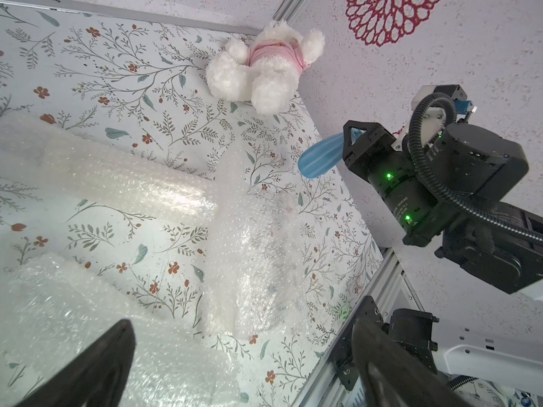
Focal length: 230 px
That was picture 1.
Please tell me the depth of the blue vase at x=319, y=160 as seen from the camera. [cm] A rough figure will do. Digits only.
42
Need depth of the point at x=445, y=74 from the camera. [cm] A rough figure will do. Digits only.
55
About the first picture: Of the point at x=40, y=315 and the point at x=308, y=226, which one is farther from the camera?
point at x=308, y=226
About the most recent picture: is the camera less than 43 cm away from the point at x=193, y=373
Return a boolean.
true
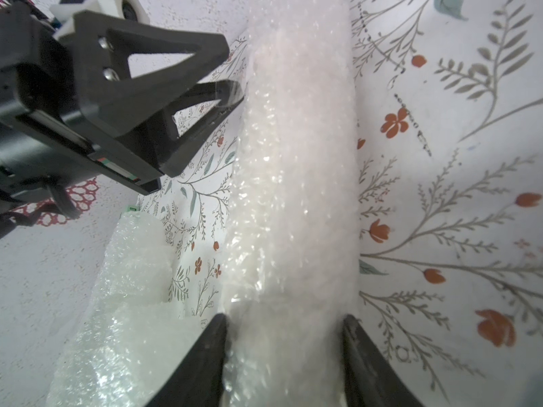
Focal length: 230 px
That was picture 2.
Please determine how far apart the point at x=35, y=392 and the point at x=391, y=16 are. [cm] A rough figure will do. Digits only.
82
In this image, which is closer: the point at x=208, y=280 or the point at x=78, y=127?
point at x=78, y=127
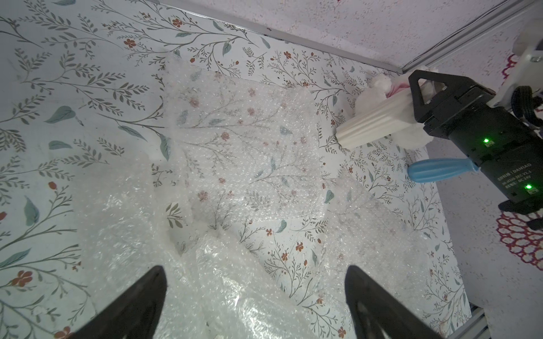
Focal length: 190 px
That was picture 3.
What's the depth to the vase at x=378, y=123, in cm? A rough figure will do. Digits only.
35
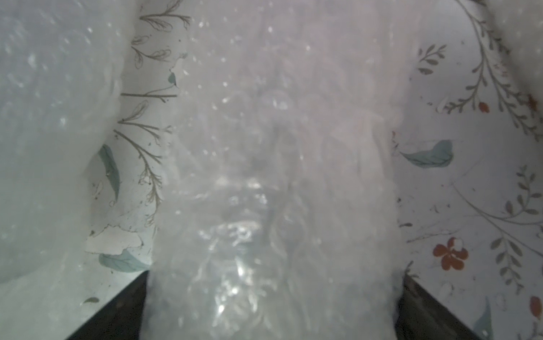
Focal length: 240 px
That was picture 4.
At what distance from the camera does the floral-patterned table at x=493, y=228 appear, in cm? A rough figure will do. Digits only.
13
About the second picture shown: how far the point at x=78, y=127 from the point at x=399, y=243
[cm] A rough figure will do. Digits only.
17
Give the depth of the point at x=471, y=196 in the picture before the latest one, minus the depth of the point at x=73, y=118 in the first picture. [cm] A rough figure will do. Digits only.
28
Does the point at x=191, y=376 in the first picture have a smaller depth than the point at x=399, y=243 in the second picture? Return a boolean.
false
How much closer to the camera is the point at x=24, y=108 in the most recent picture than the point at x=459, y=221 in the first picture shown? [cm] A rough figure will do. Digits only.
18
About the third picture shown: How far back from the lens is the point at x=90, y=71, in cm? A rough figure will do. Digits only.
27
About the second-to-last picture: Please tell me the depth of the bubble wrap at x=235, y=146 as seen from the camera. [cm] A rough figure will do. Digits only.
33
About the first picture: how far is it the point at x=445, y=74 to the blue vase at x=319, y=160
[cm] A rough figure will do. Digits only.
38
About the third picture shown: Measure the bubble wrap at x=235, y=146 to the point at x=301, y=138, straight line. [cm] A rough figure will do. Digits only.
14
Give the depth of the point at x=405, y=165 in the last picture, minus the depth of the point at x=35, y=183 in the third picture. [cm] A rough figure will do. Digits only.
-9
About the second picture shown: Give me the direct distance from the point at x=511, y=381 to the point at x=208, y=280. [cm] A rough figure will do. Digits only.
23
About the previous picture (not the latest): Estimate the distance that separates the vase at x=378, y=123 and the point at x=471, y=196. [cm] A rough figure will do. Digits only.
50
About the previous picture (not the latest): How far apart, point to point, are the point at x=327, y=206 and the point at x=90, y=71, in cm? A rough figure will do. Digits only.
44
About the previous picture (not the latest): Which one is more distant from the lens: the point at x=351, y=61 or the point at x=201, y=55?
point at x=351, y=61
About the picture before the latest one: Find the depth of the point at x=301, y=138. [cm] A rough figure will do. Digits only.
39
